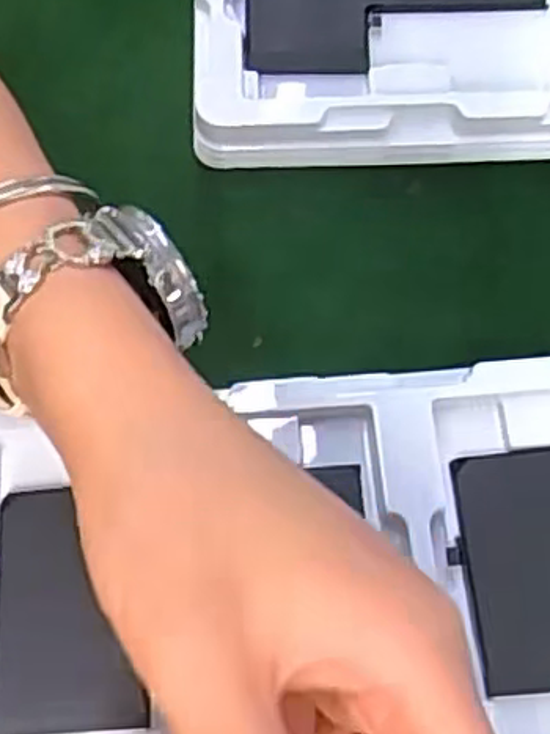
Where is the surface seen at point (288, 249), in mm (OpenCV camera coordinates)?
(5, -42, 330)

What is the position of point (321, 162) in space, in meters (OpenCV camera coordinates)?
(0.016, -0.072, 0.329)

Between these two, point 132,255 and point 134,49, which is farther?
point 134,49

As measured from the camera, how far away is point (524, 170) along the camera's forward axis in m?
0.335

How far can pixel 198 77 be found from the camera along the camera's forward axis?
0.310 meters

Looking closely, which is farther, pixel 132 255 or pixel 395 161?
pixel 395 161

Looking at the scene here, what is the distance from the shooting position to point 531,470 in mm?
295

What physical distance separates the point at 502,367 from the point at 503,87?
9.5cm

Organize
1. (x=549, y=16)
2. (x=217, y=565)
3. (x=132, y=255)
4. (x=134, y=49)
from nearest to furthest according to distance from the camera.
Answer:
(x=217, y=565) < (x=132, y=255) < (x=549, y=16) < (x=134, y=49)

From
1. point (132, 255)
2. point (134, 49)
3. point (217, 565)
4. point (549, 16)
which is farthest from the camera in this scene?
point (134, 49)

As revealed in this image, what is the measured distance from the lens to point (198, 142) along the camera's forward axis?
322 millimetres

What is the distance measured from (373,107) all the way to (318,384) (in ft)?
0.308

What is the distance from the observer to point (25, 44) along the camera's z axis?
1.173 feet

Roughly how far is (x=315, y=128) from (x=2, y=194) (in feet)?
0.354

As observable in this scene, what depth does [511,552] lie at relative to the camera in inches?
11.46

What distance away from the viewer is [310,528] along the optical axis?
207 millimetres

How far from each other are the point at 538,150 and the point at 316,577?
19.0 cm

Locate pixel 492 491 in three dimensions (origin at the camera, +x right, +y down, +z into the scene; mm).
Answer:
(64, 35, 294)

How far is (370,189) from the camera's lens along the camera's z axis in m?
0.338

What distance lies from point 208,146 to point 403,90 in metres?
0.069

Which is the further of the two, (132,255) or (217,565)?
(132,255)

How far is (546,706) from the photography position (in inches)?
11.08

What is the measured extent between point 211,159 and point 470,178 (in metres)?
0.093
